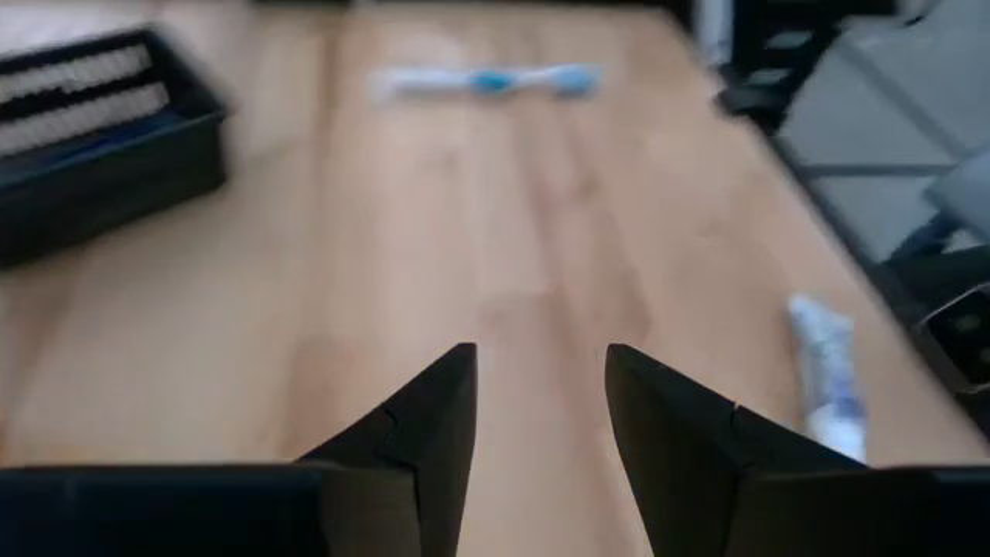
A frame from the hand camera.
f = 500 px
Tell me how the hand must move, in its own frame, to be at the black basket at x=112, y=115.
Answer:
255 millimetres to the left; 49 millimetres up; 232 millimetres forward.
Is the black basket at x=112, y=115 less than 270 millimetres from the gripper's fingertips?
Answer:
Nope.
